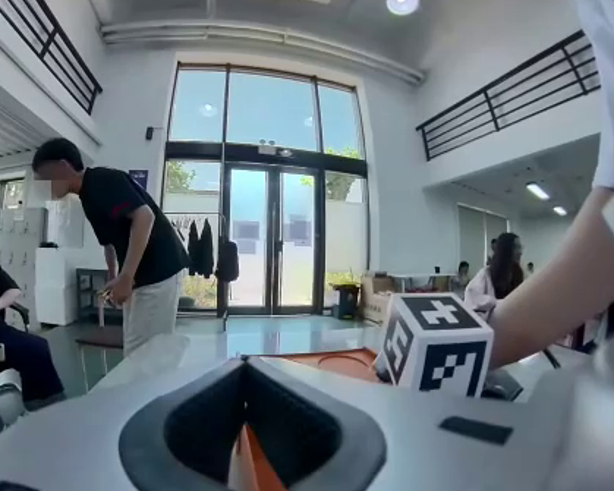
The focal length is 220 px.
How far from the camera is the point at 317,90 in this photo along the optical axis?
386.7 centimetres

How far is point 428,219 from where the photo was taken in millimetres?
4351

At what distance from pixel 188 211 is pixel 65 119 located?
209.2 centimetres

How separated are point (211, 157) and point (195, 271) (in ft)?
5.90

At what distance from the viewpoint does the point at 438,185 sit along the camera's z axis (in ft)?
13.72

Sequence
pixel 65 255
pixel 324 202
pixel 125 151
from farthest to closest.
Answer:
1. pixel 324 202
2. pixel 125 151
3. pixel 65 255

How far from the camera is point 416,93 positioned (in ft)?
14.31

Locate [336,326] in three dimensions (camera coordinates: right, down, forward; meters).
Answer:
(0.448, 1.140, 3.119)

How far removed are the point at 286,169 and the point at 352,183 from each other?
123.4cm

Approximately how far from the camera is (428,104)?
13.623ft

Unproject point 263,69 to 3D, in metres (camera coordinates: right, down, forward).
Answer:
(-0.622, -3.281, 3.476)

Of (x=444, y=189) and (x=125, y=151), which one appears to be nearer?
(x=125, y=151)

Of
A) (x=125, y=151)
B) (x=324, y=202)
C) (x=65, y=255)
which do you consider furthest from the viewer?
(x=324, y=202)

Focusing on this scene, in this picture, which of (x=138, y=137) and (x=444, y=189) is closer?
(x=138, y=137)

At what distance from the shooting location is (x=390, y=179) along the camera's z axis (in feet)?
13.18

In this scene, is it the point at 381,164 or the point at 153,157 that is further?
the point at 381,164

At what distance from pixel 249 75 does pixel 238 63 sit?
1.018 feet

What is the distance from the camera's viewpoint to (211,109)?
313.2 centimetres

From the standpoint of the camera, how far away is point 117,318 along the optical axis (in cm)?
205.7

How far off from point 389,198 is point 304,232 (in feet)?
5.47

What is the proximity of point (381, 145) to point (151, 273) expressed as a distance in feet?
14.05

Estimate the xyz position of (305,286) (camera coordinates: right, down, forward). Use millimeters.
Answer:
(-12, 661, 3584)

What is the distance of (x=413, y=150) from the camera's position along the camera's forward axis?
169.37 inches
